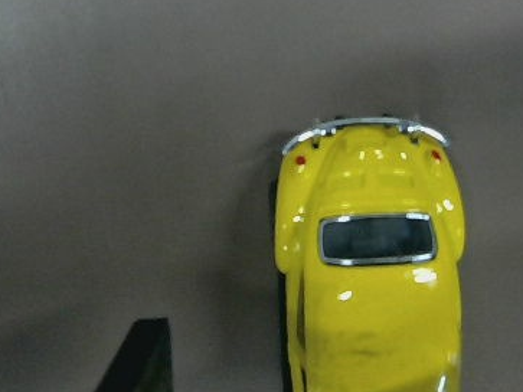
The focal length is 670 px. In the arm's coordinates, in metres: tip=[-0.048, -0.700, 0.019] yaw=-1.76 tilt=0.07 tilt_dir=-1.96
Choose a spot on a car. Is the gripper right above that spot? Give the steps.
Car: at (368, 203)
Going straight down, the gripper lands at: (368, 337)
Offset right in the image ≈ 0.001 m
Offset up in the image ≈ 0.034 m
Image right, in the arm's axes = (cos(yaw), sin(yaw)) = (cos(-1.76), sin(-1.76)) = (-0.188, -0.982)
Image up, in the arm's axes = (-sin(yaw), cos(yaw)) = (0.982, -0.188)
Move = offset right · image right + offset up · image up = 0.001 · (-0.188, -0.982) + 0.034 · (0.982, -0.188) = (0.033, -0.007) m
Goal = tip + move = (-0.048, -0.700) + (0.033, -0.007) = (-0.015, -0.707) m
Distance to move = √(0.033² + (-0.007)²) = 0.034 m
Lined up (within 0.02 m)? 0.034 ≥ 0.02, so no
